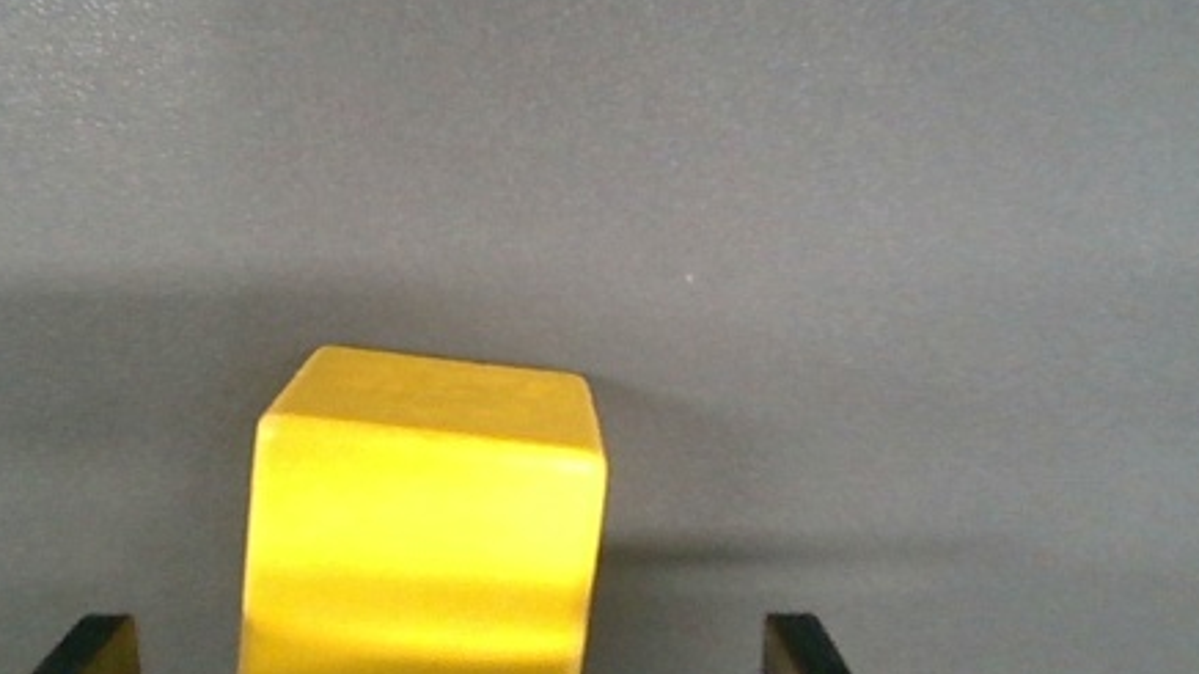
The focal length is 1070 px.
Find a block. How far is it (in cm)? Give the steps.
Pixel: (427, 491)
Edges: (247, 538), (592, 577)
Size in pixels = √((592 - 247)² + (577 - 538)²) = 347 px
Actual size ≈ 4.7 cm
Distance from the camera = focal length × actual size / size in pixels = 1070 × 4.7 / 347 = 14.5 cm
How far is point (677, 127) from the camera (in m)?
0.193
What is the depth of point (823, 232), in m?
0.195
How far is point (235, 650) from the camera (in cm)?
20.5
